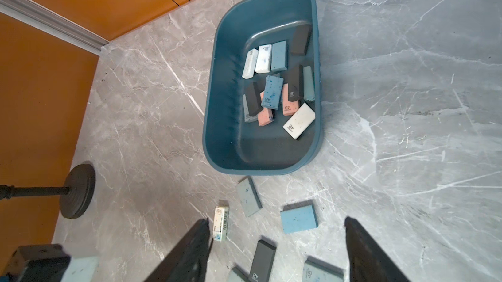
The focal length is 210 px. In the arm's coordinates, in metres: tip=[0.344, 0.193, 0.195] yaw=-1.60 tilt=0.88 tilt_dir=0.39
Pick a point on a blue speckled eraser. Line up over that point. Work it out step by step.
Blue speckled eraser: at (298, 219)
Going straight down, the gripper lands at: (343, 204)
Offset right in the picture ≈ -0.055 m
Offset up in the picture ≈ -0.018 m
Picture right, in the arm's axes = (cos(yaw), sin(yaw)) = (cos(-1.60), sin(-1.60)) = (-0.029, -1.000)
Picture up, in the arm's axes = (-sin(yaw), cos(yaw)) = (1.000, -0.029)
Move = offset right · picture right + offset up · picture up = -0.055 · (-0.029, -1.000) + (-0.018) · (1.000, -0.029) = (-0.016, 0.056) m
Target = tip + move = (0.344, 0.193) + (-0.016, 0.056) = (0.328, 0.249) m
Distance to move = √((-0.016)² + 0.056²) = 0.058 m
Already lined up (within 0.02 m)? 0.058 ≥ 0.02, so no
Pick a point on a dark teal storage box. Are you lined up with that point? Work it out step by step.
Dark teal storage box: at (245, 148)
Going straight down, the gripper lands at: (343, 204)
Offset right in the picture ≈ -0.141 m
Offset up in the picture ≈ 0.070 m
Picture right, in the arm's axes = (cos(yaw), sin(yaw)) = (cos(-1.60), sin(-1.60)) = (-0.029, -1.000)
Picture up, in the arm's axes = (-sin(yaw), cos(yaw)) = (1.000, -0.029)
Move = offset right · picture right + offset up · picture up = -0.141 · (-0.029, -1.000) + 0.070 · (1.000, -0.029) = (0.074, 0.139) m
Target = tip + move = (0.344, 0.193) + (0.074, 0.139) = (0.418, 0.332) m
Distance to move = √(0.074² + 0.139²) = 0.157 m
Lined up (within 0.02 m)? 0.157 ≥ 0.02, so no
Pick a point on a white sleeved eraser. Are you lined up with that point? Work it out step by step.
White sleeved eraser: at (305, 115)
Going straight down, the gripper lands at: (343, 204)
Offset right in the picture ≈ -0.038 m
Offset up in the picture ≈ 0.105 m
Picture right, in the arm's axes = (cos(yaw), sin(yaw)) = (cos(-1.60), sin(-1.60)) = (-0.029, -1.000)
Picture up, in the arm's axes = (-sin(yaw), cos(yaw)) = (1.000, -0.029)
Move = offset right · picture right + offset up · picture up = -0.038 · (-0.029, -1.000) + 0.105 · (1.000, -0.029) = (0.106, 0.035) m
Target = tip + move = (0.344, 0.193) + (0.106, 0.035) = (0.450, 0.228) m
Distance to move = √(0.106² + 0.035²) = 0.112 m
Lined up (within 0.02 m)? 0.112 ≥ 0.02, so no
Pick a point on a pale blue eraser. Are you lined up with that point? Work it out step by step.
Pale blue eraser: at (280, 47)
Going straight down, the gripper lands at: (343, 204)
Offset right in the picture ≈ -0.075 m
Offset up in the picture ≈ 0.216 m
Picture right, in the arm's axes = (cos(yaw), sin(yaw)) = (cos(-1.60), sin(-1.60)) = (-0.029, -1.000)
Picture up, in the arm's axes = (-sin(yaw), cos(yaw)) = (1.000, -0.029)
Move = offset right · picture right + offset up · picture up = -0.075 · (-0.029, -1.000) + 0.216 · (1.000, -0.029) = (0.218, 0.069) m
Target = tip + move = (0.344, 0.193) + (0.218, 0.069) = (0.562, 0.262) m
Distance to move = √(0.218² + 0.069²) = 0.229 m
Lined up (within 0.02 m)? 0.229 ≥ 0.02, so no
